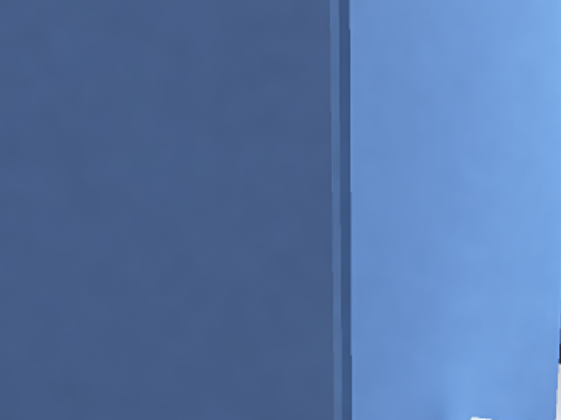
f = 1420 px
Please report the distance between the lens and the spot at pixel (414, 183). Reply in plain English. From the look of it, the spot at pixel (414, 183) is 505 mm from the camera.
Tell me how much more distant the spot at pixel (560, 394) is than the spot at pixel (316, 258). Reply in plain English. Subtracting the depth of the spot at pixel (316, 258) from that of the spot at pixel (560, 394) gives 569 mm.
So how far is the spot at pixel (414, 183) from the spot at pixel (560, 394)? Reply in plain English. The distance from the spot at pixel (414, 183) to the spot at pixel (560, 394) is 553 mm.
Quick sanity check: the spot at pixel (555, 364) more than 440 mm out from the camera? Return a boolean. True
